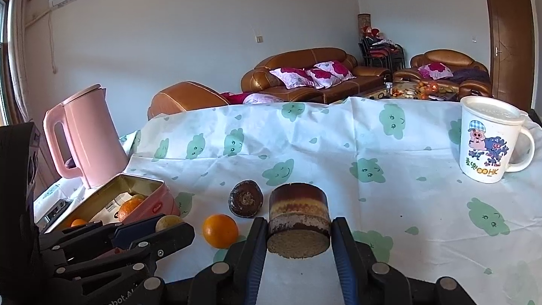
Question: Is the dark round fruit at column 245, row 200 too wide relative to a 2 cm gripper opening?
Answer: Yes.

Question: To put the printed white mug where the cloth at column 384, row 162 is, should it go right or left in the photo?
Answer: Left.

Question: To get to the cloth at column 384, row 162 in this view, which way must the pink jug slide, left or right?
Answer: Right.

